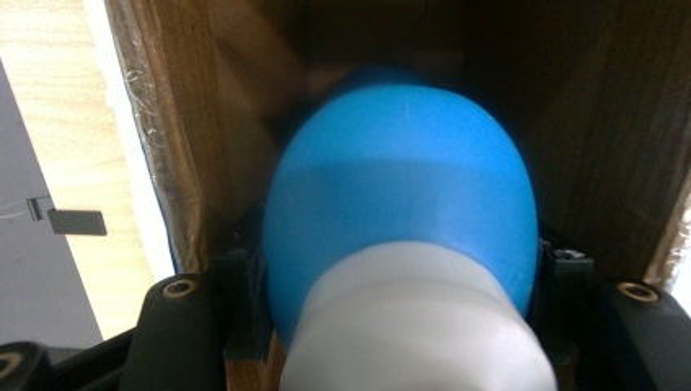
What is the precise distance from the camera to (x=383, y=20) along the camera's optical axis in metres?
0.20

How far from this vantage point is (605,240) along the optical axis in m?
0.07

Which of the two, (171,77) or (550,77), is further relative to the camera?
(550,77)

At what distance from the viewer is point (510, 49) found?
132 mm

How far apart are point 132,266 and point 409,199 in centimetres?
30.2

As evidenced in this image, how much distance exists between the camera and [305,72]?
20.1 cm

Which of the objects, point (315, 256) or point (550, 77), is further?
point (550, 77)

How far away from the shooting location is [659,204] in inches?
2.63

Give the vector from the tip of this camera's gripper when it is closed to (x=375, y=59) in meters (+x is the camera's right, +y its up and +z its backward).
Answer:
(0.008, 0.088, -0.094)

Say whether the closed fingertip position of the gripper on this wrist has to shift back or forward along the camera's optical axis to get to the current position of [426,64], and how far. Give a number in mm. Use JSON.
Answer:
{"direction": "forward", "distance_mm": 93}

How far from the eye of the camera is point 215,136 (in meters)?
0.08

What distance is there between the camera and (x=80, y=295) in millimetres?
1118

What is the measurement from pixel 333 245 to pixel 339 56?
0.540 feet

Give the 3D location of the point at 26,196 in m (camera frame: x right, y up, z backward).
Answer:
(-0.904, -0.001, -0.995)

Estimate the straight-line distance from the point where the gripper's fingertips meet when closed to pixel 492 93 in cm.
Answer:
8.8

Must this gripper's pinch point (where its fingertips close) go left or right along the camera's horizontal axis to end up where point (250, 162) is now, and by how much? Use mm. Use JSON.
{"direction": "left", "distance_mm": 34}

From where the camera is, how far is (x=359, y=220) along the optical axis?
7.1 centimetres

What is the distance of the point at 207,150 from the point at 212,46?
25mm

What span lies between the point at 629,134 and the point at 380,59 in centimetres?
15.5

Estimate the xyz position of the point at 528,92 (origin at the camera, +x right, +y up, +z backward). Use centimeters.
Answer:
(6.4, 3.6, -12.2)

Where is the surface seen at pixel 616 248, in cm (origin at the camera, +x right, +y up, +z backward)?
(5.0, -1.0, -6.5)

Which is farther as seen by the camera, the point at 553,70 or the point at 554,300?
the point at 553,70

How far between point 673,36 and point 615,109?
0.02 meters

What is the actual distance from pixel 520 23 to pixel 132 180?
25.9cm

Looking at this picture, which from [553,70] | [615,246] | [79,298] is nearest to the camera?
[615,246]

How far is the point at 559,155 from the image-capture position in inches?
3.88

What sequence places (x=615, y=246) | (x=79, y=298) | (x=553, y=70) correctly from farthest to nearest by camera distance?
(x=79, y=298)
(x=553, y=70)
(x=615, y=246)
